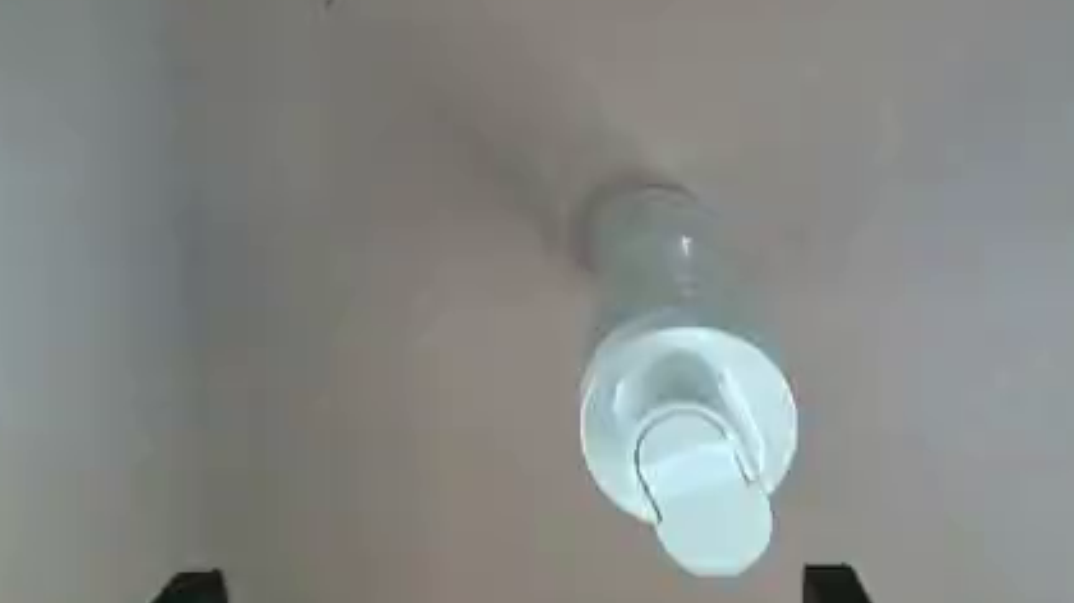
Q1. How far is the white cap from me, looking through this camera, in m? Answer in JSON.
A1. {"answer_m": 0.245}

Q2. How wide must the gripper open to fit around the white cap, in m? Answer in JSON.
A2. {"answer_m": 0.057}

